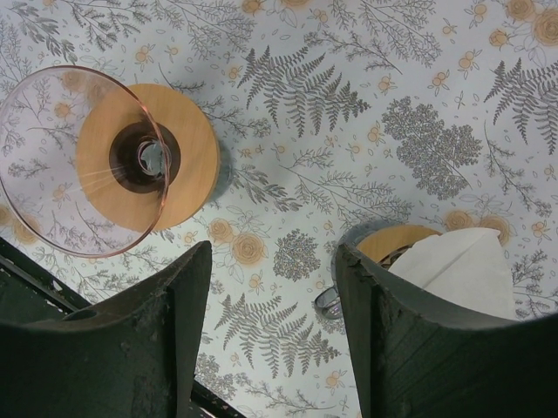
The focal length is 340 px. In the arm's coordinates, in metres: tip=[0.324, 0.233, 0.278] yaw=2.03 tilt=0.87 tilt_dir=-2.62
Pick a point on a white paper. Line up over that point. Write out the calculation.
White paper: pixel (459, 265)
Spot straight below the gripper: (291, 221)
Error right in the image ≈ 0.120 m
Error up in the image ≈ -0.023 m
Image right, in the arm's axes = (cos(yaw), sin(yaw)) = (cos(2.03), sin(2.03)) = (-0.443, 0.896)
Image up, in the arm's axes = (-sin(yaw), cos(yaw)) = (-0.896, -0.443)
Move = error right × image right + error up × image up = 0.120 × (-0.443, 0.896) + (-0.023) × (-0.896, -0.443) = (-0.033, 0.118) m
Goal = tip + move = (0.324, 0.233) + (-0.033, 0.118) = (0.291, 0.351) m
Length of the move = √((-0.033)² + 0.118²) = 0.123 m
Already lined up (within 0.02 m)? 0.123 ≥ 0.02, so no
